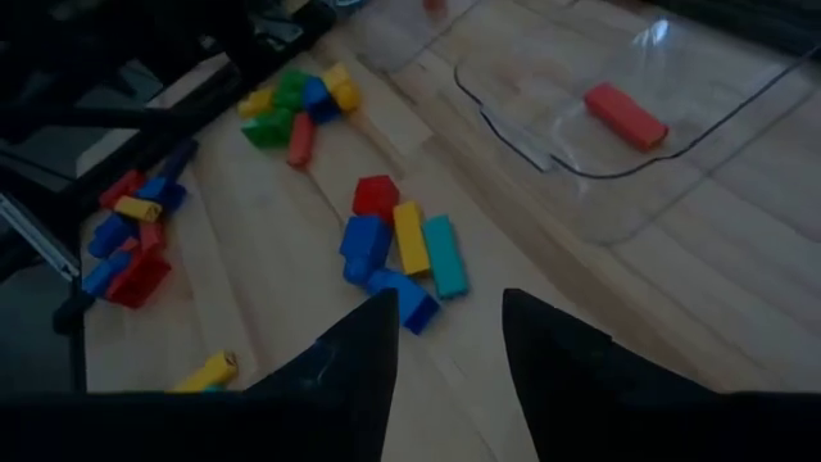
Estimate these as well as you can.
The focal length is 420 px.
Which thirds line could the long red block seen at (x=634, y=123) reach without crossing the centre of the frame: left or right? Right.
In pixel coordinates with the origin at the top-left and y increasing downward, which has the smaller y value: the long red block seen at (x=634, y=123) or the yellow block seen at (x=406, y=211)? The long red block.
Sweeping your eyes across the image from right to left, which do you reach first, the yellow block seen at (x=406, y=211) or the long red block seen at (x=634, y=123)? The long red block.
